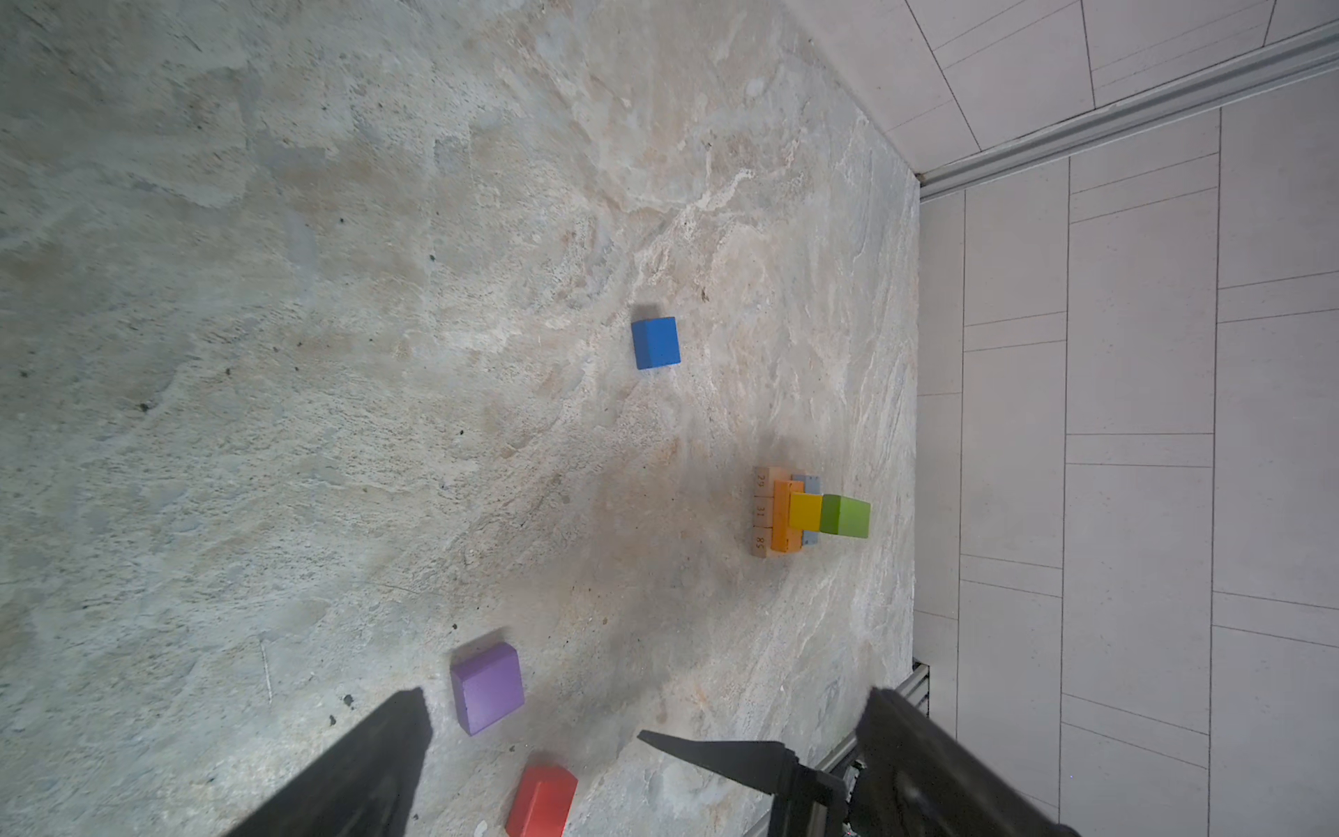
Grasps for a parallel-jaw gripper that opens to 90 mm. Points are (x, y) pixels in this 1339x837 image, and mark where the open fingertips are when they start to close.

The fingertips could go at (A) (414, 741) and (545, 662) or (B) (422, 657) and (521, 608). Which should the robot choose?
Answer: A

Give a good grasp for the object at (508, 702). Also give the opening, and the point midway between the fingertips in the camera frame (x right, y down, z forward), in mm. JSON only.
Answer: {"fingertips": [[432, 711], [528, 658]], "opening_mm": 52, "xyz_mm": [-84, 114, 242]}

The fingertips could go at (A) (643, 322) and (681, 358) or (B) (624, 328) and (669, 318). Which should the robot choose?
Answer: B

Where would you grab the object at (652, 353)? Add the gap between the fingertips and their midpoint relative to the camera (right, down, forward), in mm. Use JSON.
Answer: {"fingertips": [[649, 305], [655, 383]], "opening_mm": 51, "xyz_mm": [3, -66, 324]}

